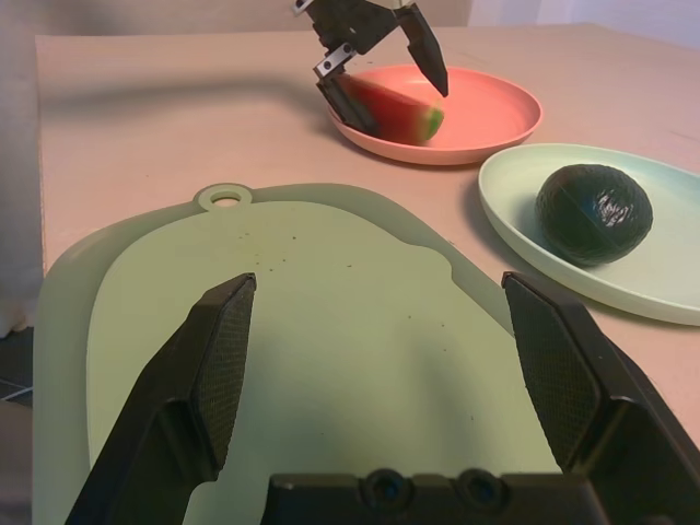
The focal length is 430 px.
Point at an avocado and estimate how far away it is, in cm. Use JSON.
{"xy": [594, 212], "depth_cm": 21.8}
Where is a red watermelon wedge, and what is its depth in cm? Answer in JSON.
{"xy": [407, 120], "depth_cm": 34.9}
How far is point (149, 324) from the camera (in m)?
0.194
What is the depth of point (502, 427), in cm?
16.5
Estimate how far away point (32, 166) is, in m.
0.921
